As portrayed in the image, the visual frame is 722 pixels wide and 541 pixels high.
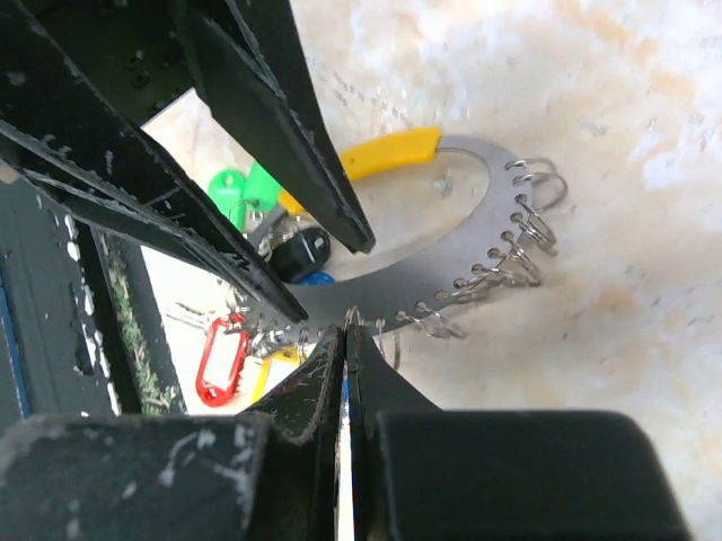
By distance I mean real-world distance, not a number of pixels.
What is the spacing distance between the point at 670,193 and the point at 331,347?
14.9cm

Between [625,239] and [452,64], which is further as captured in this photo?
[452,64]

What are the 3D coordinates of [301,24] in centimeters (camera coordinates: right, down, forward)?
(-3.0, -12.8, 22.4)

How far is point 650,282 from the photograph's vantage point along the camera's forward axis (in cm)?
17.1

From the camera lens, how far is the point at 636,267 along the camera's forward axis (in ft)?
0.568

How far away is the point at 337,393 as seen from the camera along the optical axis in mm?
88

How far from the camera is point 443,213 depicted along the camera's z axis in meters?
0.197

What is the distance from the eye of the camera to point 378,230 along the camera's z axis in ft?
0.673

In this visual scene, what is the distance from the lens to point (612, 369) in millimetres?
174

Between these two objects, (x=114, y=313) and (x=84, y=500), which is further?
(x=114, y=313)

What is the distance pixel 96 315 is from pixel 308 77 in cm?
21.3

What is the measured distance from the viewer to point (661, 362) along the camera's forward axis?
0.169 meters

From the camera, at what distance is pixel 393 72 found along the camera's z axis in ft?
0.683

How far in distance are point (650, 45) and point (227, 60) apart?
170mm

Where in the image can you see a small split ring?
(352, 319)

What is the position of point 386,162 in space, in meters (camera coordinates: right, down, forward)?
(0.011, -0.049, 0.194)

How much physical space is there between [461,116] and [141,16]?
0.438 feet

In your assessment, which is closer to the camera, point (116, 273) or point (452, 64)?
point (452, 64)
